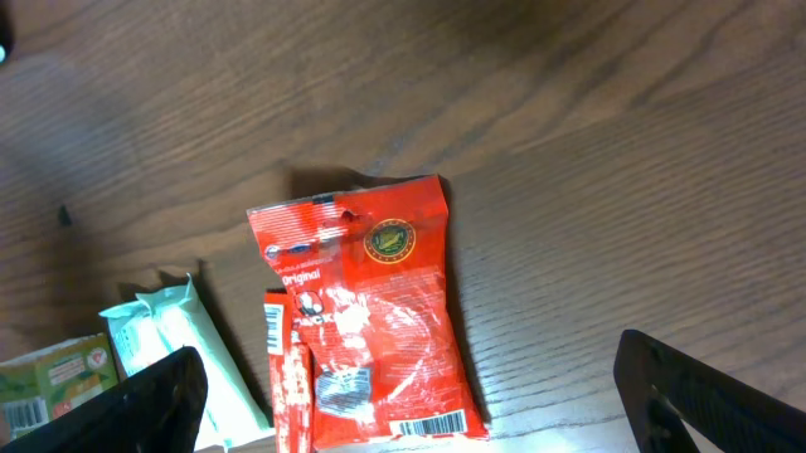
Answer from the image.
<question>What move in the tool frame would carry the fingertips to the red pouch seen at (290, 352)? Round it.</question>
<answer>7cm to the left, 12cm down and 14cm forward</answer>
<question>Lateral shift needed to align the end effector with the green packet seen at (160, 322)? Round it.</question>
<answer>16cm to the left</answer>
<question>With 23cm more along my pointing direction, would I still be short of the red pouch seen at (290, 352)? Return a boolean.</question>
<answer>False</answer>
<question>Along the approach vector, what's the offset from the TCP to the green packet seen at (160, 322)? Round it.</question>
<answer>Approximately 15cm</answer>
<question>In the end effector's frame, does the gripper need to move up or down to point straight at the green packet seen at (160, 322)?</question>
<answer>Down</answer>
